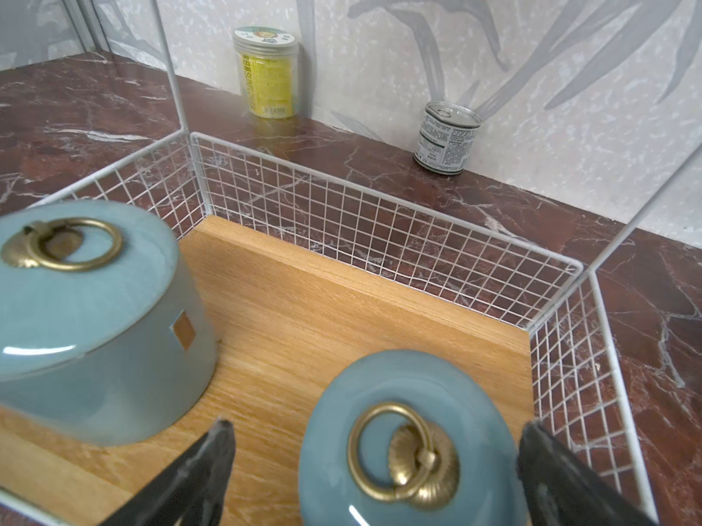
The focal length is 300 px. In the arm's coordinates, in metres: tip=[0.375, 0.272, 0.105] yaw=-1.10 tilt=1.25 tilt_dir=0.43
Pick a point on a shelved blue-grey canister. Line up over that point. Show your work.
Shelved blue-grey canister: pixel (409, 452)
Spot straight below the gripper: (376, 434)
Error right in the image ≈ 0.009 m
Error up in the image ≈ -0.007 m
Image right, in the arm's axes = (cos(yaw), sin(yaw)) = (cos(-1.10), sin(-1.10)) = (0.454, -0.891)
Image up, in the arm's axes = (-sin(yaw), cos(yaw)) = (0.891, 0.454)
Move = error right × image right + error up × image up = 0.009 × (0.454, -0.891) + (-0.007) × (0.891, 0.454) = (-0.002, -0.011) m
New position = tip + move = (0.375, 0.272) + (-0.002, -0.011) = (0.373, 0.261) m
Distance to move = √((-0.002)² + (-0.011)²) = 0.011 m
Lined up already (within 0.02 m)? 0.011 < 0.02, so yes
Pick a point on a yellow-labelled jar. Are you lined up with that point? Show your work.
Yellow-labelled jar: pixel (266, 48)
Spot straight below the gripper: (376, 434)
Error right in the image ≈ -0.140 m
Error up in the image ≈ 0.408 m
Image right, in the arm's axes = (cos(yaw), sin(yaw)) = (cos(-1.10), sin(-1.10)) = (0.454, -0.891)
Image up, in the arm's axes = (-sin(yaw), cos(yaw)) = (0.891, 0.454)
Move = error right × image right + error up × image up = -0.140 × (0.454, -0.891) + 0.408 × (0.891, 0.454) = (0.300, 0.310) m
New position = tip + move = (0.375, 0.272) + (0.300, 0.310) = (0.675, 0.582) m
Distance to move = √(0.300² + 0.310²) = 0.431 m
Lined up (within 0.02 m)? 0.431 ≥ 0.02, so no
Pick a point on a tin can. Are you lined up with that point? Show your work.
Tin can: pixel (450, 125)
Spot straight below the gripper: (376, 434)
Error right in the image ≈ 0.093 m
Error up in the image ≈ 0.335 m
Image right, in the arm's axes = (cos(yaw), sin(yaw)) = (cos(-1.10), sin(-1.10)) = (0.454, -0.891)
Image up, in the arm's axes = (-sin(yaw), cos(yaw)) = (0.891, 0.454)
Move = error right × image right + error up × image up = 0.093 × (0.454, -0.891) + 0.335 × (0.891, 0.454) = (0.341, 0.069) m
New position = tip + move = (0.375, 0.272) + (0.341, 0.069) = (0.716, 0.341) m
Distance to move = √(0.341² + 0.069²) = 0.348 m
Lined up (within 0.02 m)? 0.348 ≥ 0.02, so no
